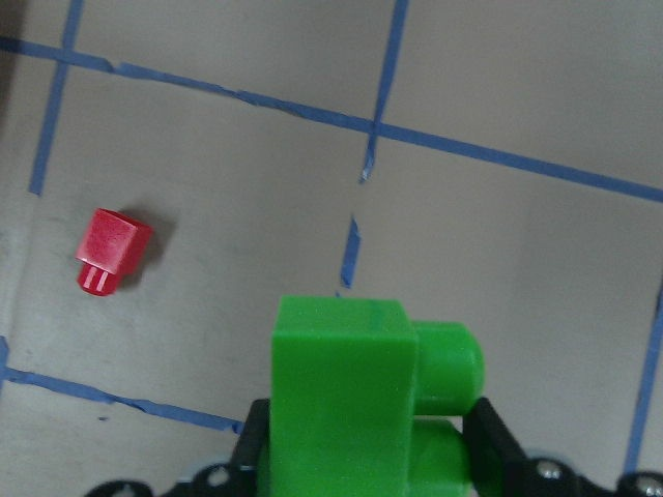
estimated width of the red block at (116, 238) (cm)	4.0
